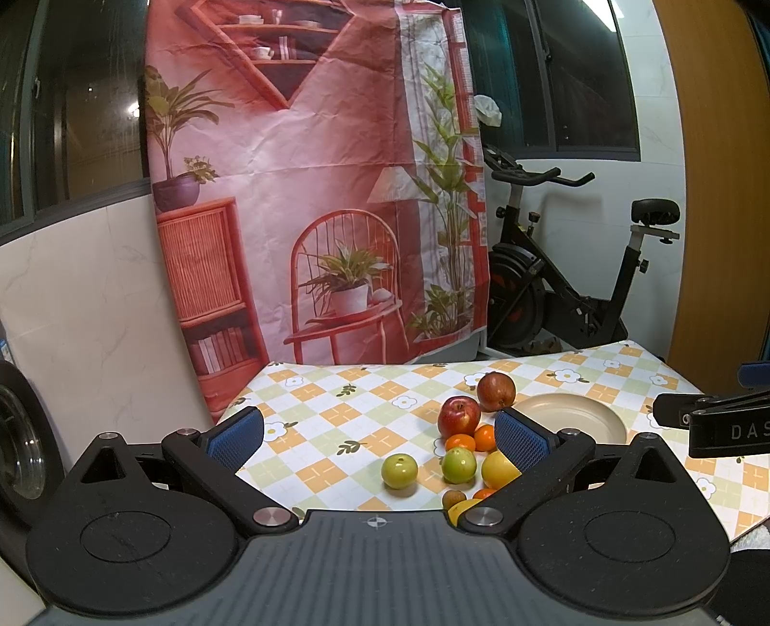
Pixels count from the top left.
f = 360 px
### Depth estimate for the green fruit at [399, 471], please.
41.8cm

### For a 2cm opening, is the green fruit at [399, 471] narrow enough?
nope

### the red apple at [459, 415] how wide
6.4cm

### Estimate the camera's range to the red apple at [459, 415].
48.6cm

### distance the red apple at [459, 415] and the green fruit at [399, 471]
12.3cm

